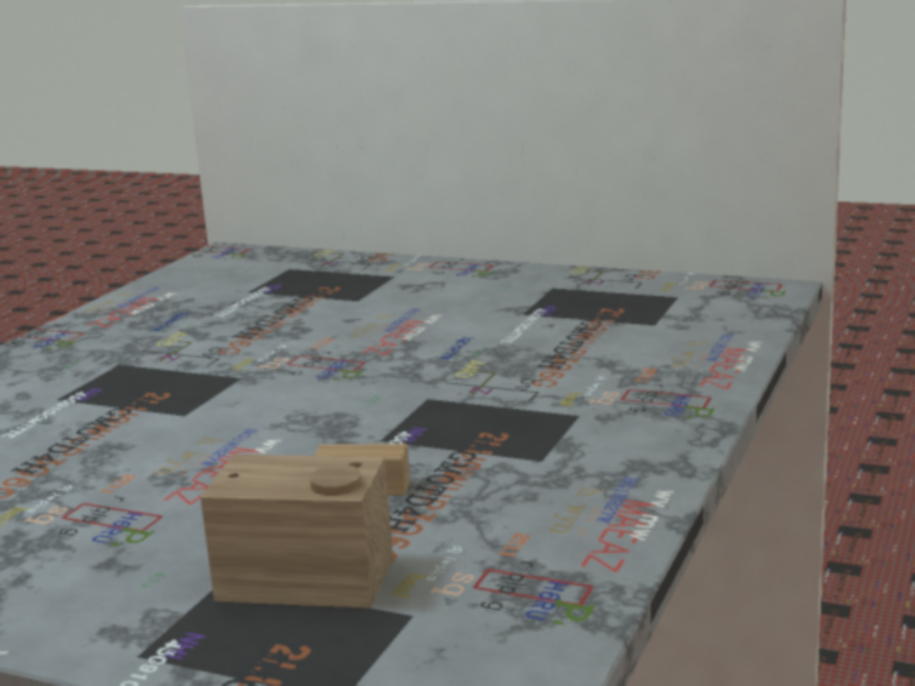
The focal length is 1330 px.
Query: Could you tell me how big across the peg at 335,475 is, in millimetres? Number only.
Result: 34
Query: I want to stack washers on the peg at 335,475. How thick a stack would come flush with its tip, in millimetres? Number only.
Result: 7
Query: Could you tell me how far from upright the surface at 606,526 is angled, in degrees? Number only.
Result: 90
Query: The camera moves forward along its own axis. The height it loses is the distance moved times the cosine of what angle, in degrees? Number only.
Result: 70
